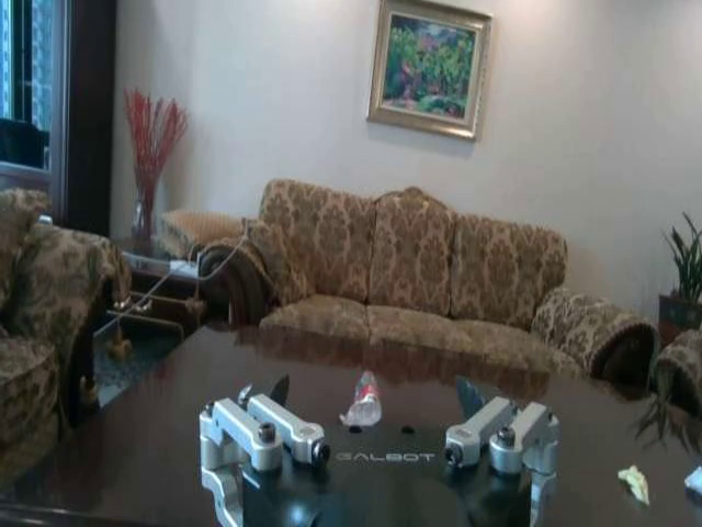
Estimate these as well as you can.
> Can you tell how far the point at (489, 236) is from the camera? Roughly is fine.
Roughly 238 centimeters
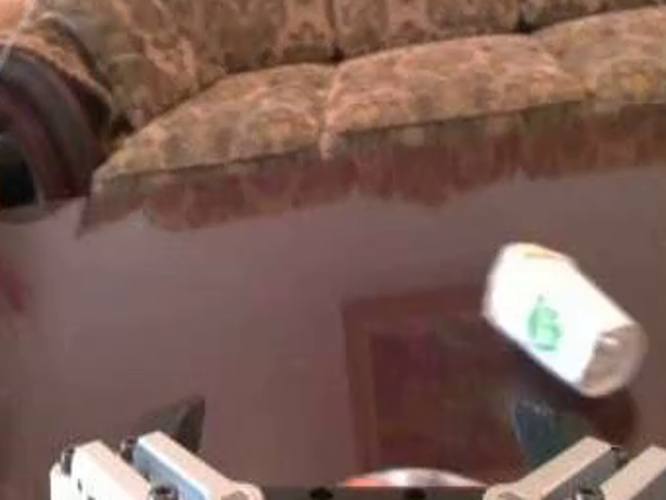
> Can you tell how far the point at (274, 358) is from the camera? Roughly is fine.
Roughly 59 centimeters
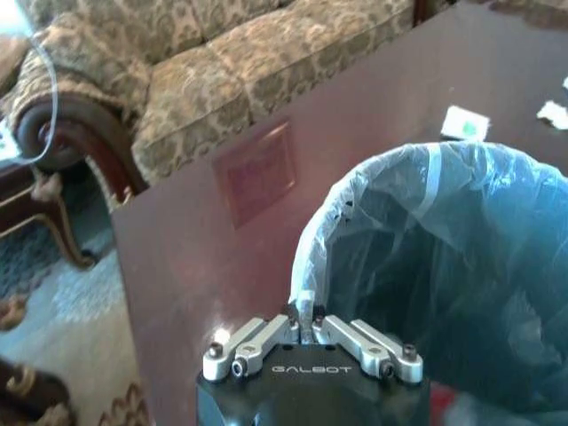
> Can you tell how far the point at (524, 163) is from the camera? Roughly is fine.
Roughly 24 centimeters
